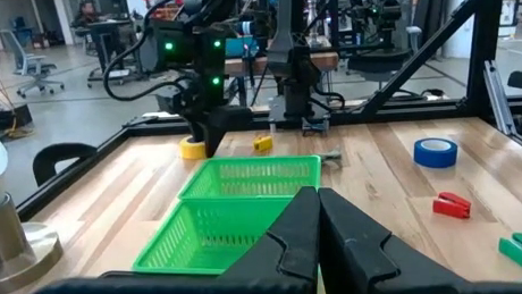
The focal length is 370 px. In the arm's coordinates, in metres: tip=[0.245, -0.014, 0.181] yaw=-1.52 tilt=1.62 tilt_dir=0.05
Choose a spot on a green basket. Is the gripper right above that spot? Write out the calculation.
Green basket: pixel (213, 228)
Spot straight below the gripper: below the picture
Gap right in the picture ≈ -0.099 m
Gap up in the picture ≈ 0.260 m
Picture right, in the arm's axes = (cos(yaw), sin(yaw)) = (cos(-1.52), sin(-1.52)) = (0.051, -0.999)
Picture up, in the arm's axes = (-sin(yaw), cos(yaw)) = (0.999, 0.051)
Move = gap right × picture right + gap up × picture up = -0.099 × (0.051, -0.999) + 0.260 × (0.999, 0.051) = (0.255, 0.112) m
Goal = tip + move = (0.245, -0.014) + (0.255, 0.112) = (0.500, 0.098) m
Length of the move = √(0.255² + 0.112²) = 0.279 m
Lined up (within 0.02 m)? 0.279 ≥ 0.02, so no
